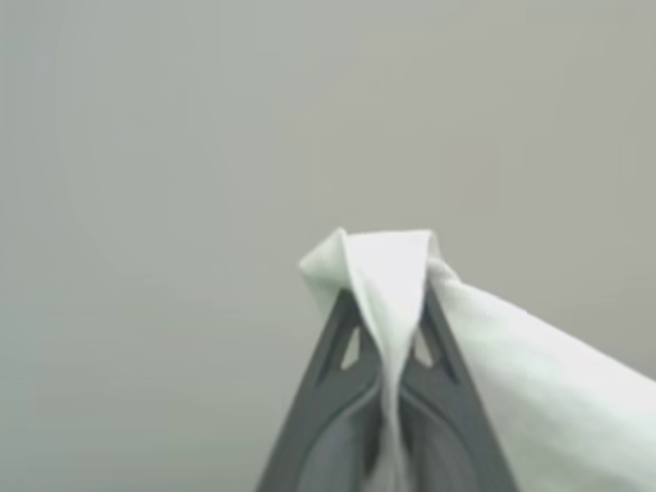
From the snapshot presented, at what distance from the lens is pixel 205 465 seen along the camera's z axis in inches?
24.35

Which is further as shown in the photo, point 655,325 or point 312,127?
point 655,325

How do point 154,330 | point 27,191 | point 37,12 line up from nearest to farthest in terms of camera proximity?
point 37,12
point 27,191
point 154,330

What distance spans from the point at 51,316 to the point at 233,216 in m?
0.182

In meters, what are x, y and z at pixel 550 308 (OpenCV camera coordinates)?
(0.211, 0.059, 0.583)

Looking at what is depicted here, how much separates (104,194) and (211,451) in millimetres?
270

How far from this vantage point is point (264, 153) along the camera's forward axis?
0.510 meters

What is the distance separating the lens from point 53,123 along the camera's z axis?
490mm

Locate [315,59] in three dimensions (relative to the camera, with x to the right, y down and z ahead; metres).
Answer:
(-0.009, -0.145, 0.485)

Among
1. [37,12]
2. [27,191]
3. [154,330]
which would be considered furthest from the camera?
[154,330]

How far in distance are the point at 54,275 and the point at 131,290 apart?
0.063m

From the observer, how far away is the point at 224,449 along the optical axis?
613mm

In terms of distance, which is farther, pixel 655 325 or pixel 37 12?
pixel 655 325

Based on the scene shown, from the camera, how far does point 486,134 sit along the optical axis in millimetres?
517

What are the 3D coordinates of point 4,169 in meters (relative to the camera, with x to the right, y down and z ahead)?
(-0.253, -0.060, 0.501)

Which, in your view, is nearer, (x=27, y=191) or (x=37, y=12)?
(x=37, y=12)

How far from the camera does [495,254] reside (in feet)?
1.835

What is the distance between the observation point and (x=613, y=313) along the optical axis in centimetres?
59.3

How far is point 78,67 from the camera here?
18.71 inches

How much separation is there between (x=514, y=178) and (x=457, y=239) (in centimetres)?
7.3

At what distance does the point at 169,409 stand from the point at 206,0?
363mm

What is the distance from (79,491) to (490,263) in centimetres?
45.4

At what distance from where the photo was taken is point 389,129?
0.509 metres
